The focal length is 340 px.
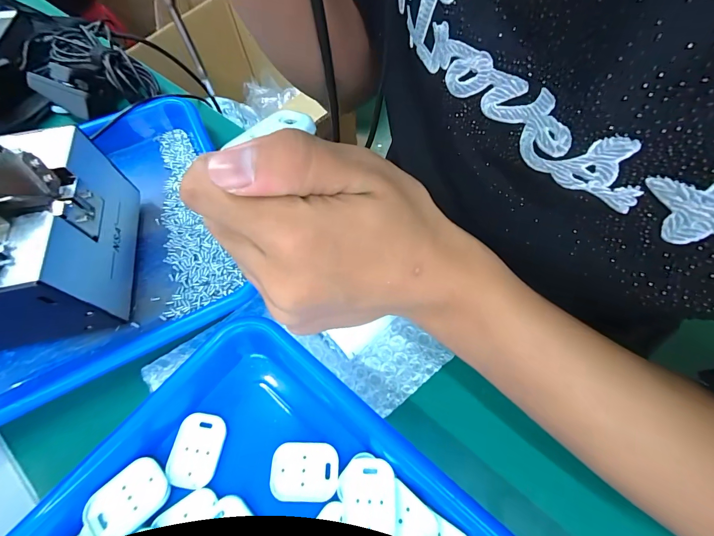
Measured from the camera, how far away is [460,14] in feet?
0.500

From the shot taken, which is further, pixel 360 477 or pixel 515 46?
pixel 360 477

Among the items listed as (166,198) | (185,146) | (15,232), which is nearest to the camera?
(15,232)

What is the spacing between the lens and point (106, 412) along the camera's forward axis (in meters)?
0.240

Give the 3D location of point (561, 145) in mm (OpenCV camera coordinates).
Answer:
(85, -51, 141)

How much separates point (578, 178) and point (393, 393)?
0.529ft

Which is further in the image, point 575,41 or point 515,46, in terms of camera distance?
point 515,46

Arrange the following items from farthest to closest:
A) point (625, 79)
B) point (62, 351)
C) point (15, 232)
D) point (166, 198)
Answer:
point (166, 198) > point (62, 351) > point (15, 232) > point (625, 79)

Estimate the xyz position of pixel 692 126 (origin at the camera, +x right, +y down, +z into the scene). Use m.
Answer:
(0.102, -0.043, 0.102)

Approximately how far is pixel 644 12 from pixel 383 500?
0.229 metres

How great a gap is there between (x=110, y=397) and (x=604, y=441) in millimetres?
298

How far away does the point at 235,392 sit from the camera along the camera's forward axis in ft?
0.726

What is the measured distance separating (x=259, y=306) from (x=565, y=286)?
200 millimetres

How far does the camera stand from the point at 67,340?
0.807ft

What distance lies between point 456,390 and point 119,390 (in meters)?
0.238

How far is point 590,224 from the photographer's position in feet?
0.551

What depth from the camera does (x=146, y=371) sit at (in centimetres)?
23.2

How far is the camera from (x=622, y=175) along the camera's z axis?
0.134 metres

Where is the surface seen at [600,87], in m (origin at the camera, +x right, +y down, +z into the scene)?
(0.082, -0.061, 0.114)

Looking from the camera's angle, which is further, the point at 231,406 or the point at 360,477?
the point at 231,406

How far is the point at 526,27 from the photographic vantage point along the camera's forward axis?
0.424 ft

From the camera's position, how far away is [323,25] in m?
0.204

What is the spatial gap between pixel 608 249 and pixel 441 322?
0.287 ft
